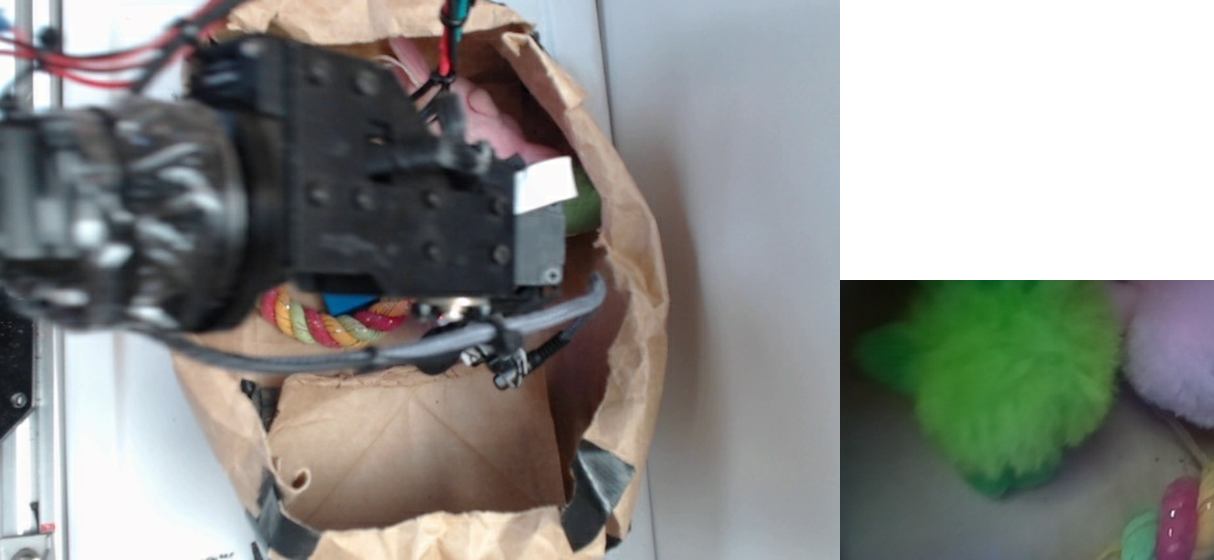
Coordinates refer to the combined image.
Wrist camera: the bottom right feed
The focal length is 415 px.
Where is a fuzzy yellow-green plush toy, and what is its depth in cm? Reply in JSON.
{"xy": [1005, 363], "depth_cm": 6.7}
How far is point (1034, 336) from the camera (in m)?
0.07
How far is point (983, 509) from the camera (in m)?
0.10
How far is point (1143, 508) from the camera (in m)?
0.11
